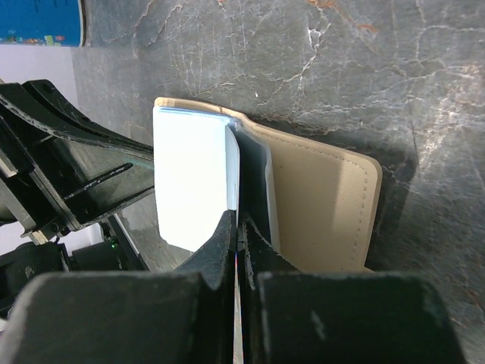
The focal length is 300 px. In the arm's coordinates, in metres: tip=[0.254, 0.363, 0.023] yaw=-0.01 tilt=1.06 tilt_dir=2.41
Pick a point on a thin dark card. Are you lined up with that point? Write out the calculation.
Thin dark card: pixel (254, 178)
Spot straight below the gripper: (258, 211)
Offset right in the image ≈ 0.003 m
Offset up in the image ≈ 0.019 m
Image right, in the arm's axes = (cos(yaw), sin(yaw)) = (cos(-0.01), sin(-0.01)) = (1.000, -0.010)
Image up, in the arm's axes = (-sin(yaw), cos(yaw)) = (0.010, 1.000)
Move = offset right · image right + offset up · image up = 0.003 · (1.000, -0.010) + 0.019 · (0.010, 1.000) = (0.003, 0.019) m
New position = tip + move = (0.254, 0.363) + (0.003, 0.019) = (0.257, 0.382) m
Distance to move = √(0.003² + 0.019²) = 0.019 m
Lined up (within 0.02 m)? 0.019 < 0.02, so yes
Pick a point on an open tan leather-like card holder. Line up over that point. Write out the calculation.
Open tan leather-like card holder: pixel (326, 205)
Spot straight below the gripper: (258, 211)
Offset right in the image ≈ 0.044 m
Offset up in the image ≈ 0.016 m
Image right, in the arm's axes = (cos(yaw), sin(yaw)) = (cos(-0.01), sin(-0.01)) = (1.000, -0.010)
Image up, in the arm's axes = (-sin(yaw), cos(yaw)) = (0.010, 1.000)
Move = offset right · image right + offset up · image up = 0.044 · (1.000, -0.010) + 0.016 · (0.010, 1.000) = (0.044, 0.016) m
New position = tip + move = (0.254, 0.363) + (0.044, 0.016) = (0.298, 0.379) m
Distance to move = √(0.044² + 0.016²) = 0.047 m
Lined up to begin with (within 0.02 m)? 0.047 ≥ 0.02, so no
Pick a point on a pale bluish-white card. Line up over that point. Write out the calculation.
Pale bluish-white card: pixel (189, 174)
Spot straight below the gripper: (258, 211)
Offset right in the image ≈ -0.053 m
Offset up in the image ≈ 0.011 m
Image right, in the arm's axes = (cos(yaw), sin(yaw)) = (cos(-0.01), sin(-0.01)) = (1.000, -0.010)
Image up, in the arm's axes = (-sin(yaw), cos(yaw)) = (0.010, 1.000)
Move = offset right · image right + offset up · image up = -0.053 · (1.000, -0.010) + 0.011 · (0.010, 1.000) = (-0.053, 0.012) m
New position = tip + move = (0.254, 0.363) + (-0.053, 0.012) = (0.201, 0.375) m
Distance to move = √((-0.053)² + 0.012²) = 0.054 m
Lined up to begin with (within 0.02 m)? 0.054 ≥ 0.02, so no
